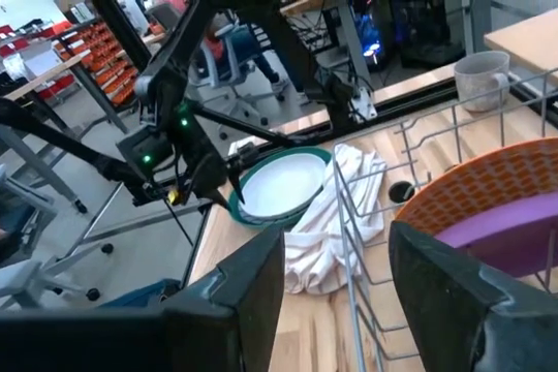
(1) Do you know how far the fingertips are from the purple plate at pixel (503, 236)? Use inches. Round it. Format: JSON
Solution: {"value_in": 7}
